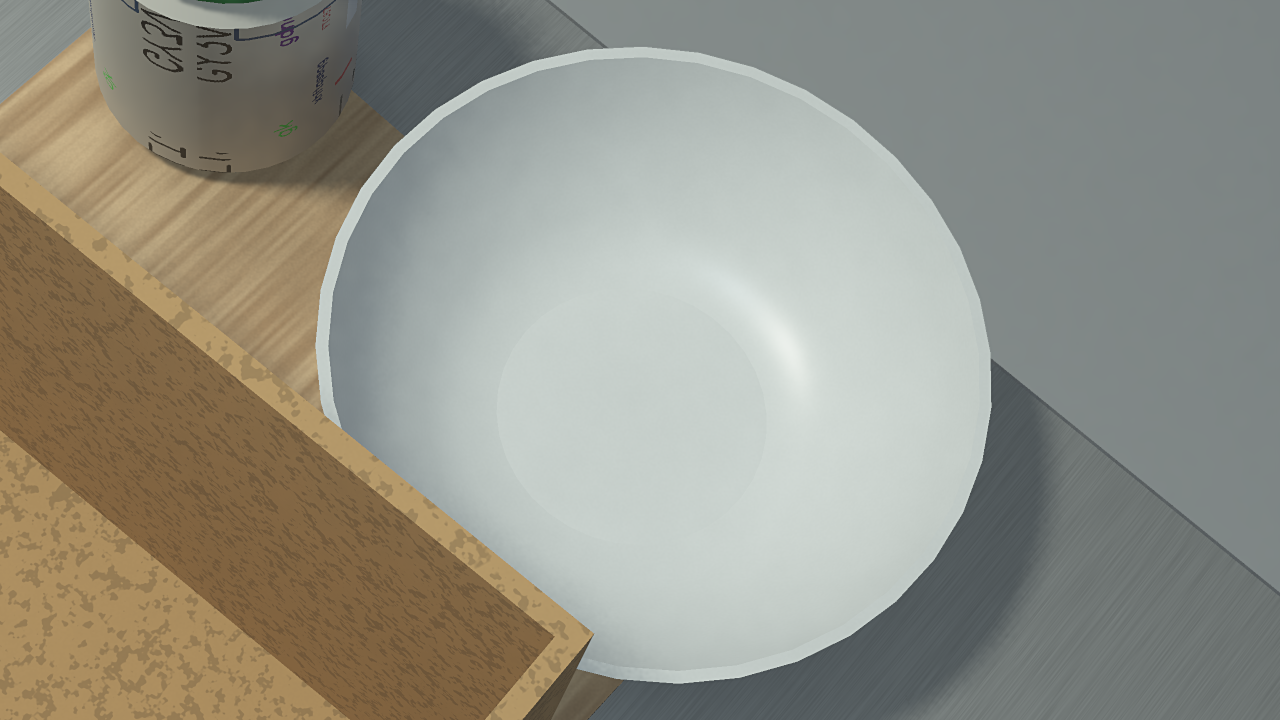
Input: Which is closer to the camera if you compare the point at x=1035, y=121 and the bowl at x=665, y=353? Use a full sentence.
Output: Between the point at x=1035, y=121 and the bowl at x=665, y=353, the one more in the foreground is the bowl at x=665, y=353.
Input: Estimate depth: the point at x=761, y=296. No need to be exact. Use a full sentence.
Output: The estimated depth of the point at x=761, y=296 from the camera is 2 feet.
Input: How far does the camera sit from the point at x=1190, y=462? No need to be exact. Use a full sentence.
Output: The point at x=1190, y=462 has a depth from the camera of 6 feet.
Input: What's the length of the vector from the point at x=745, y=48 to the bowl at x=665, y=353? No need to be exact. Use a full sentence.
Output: Taking depth into account, the point at x=745, y=48 and the bowl at x=665, y=353 are 4 feet apart.
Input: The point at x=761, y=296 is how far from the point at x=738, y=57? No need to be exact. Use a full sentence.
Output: The point at x=761, y=296 lies at a distance from the point at x=738, y=57 of about 4 feet.
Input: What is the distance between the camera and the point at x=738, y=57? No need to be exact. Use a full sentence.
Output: The point at x=738, y=57 has a depth from the camera of 6 feet.
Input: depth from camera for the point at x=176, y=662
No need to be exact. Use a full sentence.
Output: The point at x=176, y=662 lies at roughly 2 feet from the camera.
